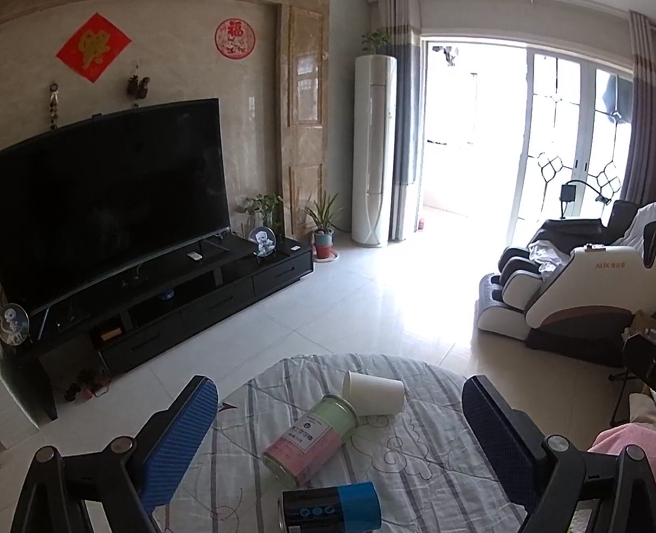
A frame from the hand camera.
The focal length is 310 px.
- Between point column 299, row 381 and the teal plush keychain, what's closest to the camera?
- This image doesn't seem to have a teal plush keychain in it.
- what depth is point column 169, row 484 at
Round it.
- 7 centimetres.
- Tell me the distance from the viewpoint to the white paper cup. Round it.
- 42 centimetres.
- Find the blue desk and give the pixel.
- The camera can't see the blue desk from here.
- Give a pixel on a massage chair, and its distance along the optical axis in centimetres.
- column 595, row 280, 116 centimetres
